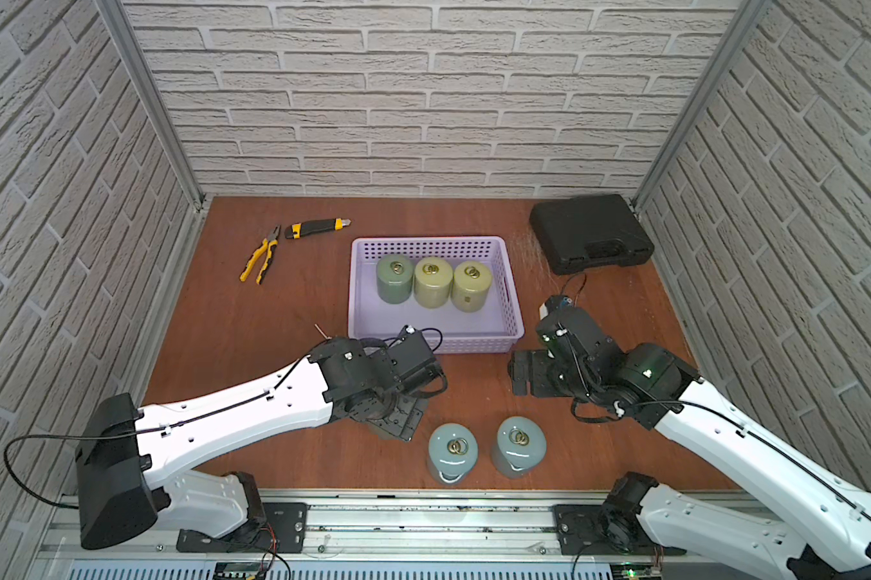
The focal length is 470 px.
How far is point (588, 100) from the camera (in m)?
1.045
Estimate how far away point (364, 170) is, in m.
1.205
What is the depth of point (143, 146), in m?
1.018
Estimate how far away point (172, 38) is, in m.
0.934
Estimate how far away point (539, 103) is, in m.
1.052
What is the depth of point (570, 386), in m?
0.615
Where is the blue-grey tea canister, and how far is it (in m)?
(454, 449), 0.746 m
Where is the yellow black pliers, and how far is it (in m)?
(271, 242), 1.117 m
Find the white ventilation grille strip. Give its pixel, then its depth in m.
(189, 577), 0.715 m
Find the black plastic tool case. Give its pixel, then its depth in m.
(574, 235), 1.073 m
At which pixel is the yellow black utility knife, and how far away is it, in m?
(296, 231), 1.138 m
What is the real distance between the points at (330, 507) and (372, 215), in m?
0.672
